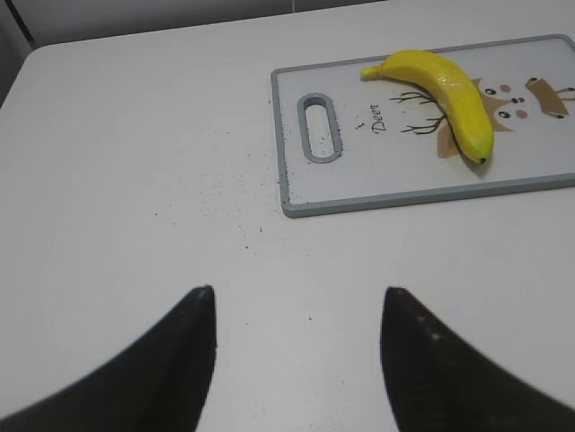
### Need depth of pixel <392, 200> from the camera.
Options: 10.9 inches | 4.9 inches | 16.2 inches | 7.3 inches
16.2 inches

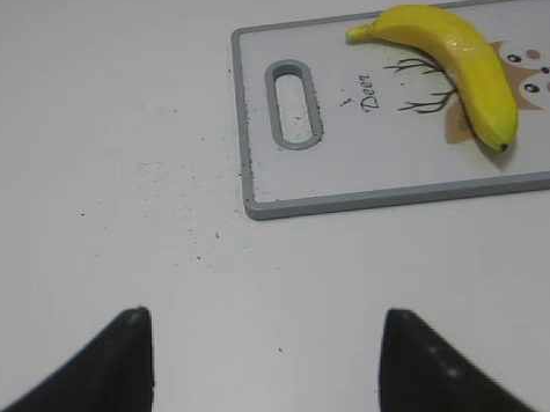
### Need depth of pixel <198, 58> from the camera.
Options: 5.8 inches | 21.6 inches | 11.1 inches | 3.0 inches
21.6 inches

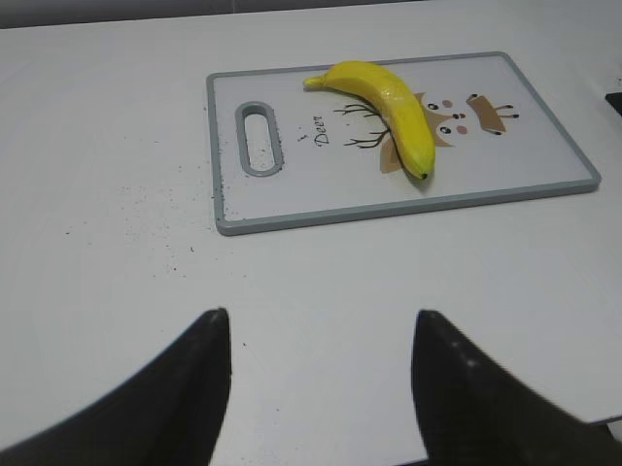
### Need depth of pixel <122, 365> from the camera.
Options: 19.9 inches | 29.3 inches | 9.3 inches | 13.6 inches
13.6 inches

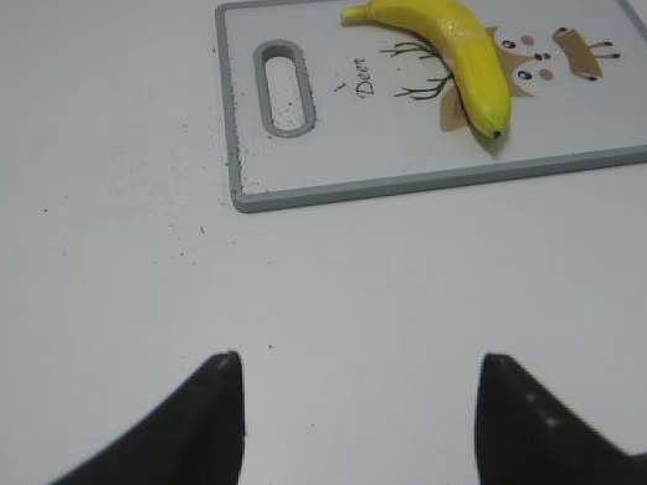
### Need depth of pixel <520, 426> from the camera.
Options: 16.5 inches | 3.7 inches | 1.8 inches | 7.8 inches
3.7 inches

